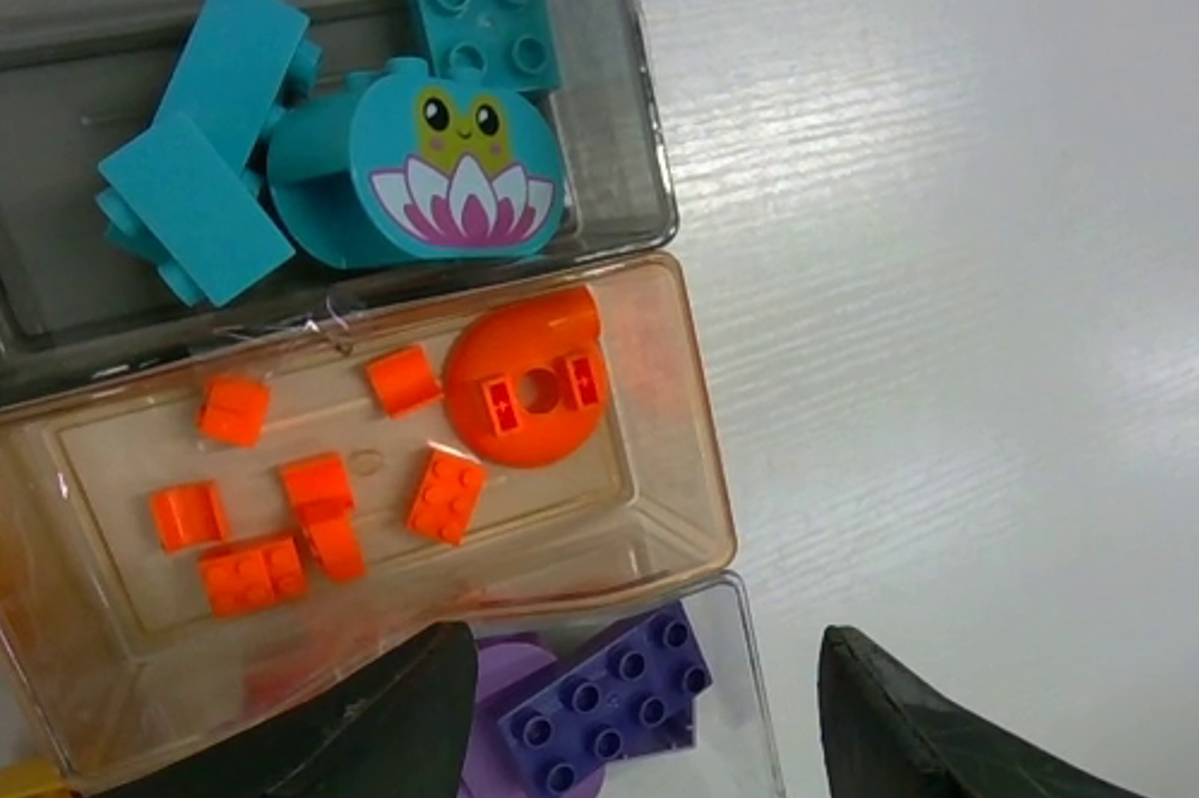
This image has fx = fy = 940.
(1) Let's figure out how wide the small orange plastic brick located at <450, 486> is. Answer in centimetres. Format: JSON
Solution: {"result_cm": 1.6}
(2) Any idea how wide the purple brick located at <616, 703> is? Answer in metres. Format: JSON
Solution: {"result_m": 0.032}
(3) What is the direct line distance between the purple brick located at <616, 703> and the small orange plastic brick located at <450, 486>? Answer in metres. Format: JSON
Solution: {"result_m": 0.076}
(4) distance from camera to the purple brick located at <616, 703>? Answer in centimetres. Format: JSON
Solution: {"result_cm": 26.1}
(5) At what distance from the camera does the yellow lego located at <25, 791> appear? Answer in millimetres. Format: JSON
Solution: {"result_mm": 227}
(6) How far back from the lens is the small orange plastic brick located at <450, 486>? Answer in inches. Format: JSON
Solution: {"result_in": 10.3}
